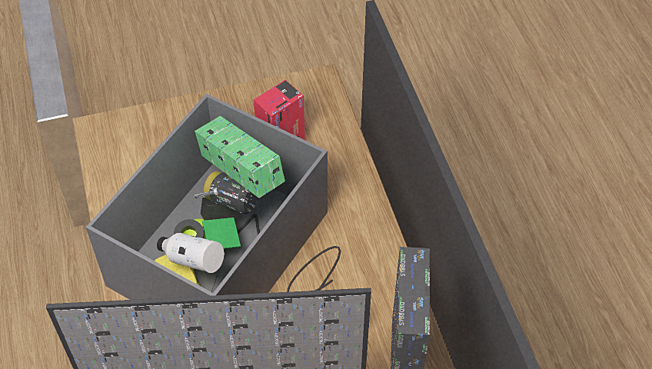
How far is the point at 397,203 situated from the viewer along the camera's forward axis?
2.523 meters

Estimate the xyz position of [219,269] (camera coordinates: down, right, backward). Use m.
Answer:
(0.180, -0.225, -2.137)

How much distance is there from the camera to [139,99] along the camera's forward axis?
363.5 cm

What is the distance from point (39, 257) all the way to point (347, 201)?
1.397m

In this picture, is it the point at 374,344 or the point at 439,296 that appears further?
the point at 439,296

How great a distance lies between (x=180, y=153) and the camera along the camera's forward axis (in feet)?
7.021

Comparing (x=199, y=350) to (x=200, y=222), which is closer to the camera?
(x=199, y=350)

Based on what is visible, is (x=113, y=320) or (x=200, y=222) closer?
(x=113, y=320)

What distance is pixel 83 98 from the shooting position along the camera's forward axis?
11.941 feet

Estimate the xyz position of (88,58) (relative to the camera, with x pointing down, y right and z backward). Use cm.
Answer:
(-46.7, -88.4, -375.5)

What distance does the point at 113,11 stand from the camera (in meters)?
3.905

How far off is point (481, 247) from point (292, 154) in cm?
44.4

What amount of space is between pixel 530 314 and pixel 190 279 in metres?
1.408

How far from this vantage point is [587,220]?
3.320 metres

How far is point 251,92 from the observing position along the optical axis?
7.998 ft

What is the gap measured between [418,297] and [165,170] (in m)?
0.642

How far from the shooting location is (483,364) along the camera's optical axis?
2090 mm
